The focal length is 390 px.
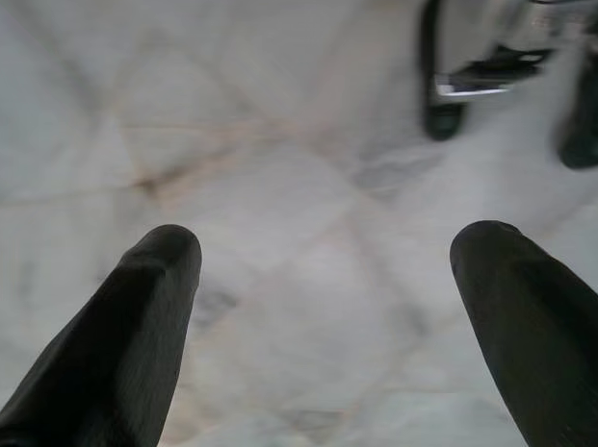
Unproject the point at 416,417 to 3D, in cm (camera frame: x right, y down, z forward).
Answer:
(22.5, 37.3, 74.5)

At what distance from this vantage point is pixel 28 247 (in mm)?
809

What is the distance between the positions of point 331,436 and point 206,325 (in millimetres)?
336

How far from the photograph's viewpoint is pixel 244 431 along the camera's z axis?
0.783m

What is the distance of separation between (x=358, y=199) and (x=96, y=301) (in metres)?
0.562

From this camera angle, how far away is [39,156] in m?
0.782

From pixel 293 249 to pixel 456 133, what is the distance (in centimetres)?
30.6

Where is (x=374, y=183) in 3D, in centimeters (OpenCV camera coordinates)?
(11.6, -6.3, 60.3)

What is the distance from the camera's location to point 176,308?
8.2cm

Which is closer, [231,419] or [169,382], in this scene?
[169,382]

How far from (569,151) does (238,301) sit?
56.2 cm

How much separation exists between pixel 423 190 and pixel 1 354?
3.069ft

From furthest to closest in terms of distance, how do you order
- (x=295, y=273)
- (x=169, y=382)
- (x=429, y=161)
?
(x=295, y=273) → (x=429, y=161) → (x=169, y=382)

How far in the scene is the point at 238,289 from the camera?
2.234ft

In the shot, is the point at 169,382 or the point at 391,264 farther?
the point at 391,264

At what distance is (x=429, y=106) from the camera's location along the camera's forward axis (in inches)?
21.65

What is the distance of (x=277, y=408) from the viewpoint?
0.763 meters

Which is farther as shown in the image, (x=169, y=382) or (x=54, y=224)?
(x=54, y=224)

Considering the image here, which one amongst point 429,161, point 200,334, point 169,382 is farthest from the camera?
point 200,334

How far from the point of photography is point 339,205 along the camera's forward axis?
0.617 meters

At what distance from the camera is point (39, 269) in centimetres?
81.2

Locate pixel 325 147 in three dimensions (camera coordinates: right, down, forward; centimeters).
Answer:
(4.1, -11.6, 59.4)
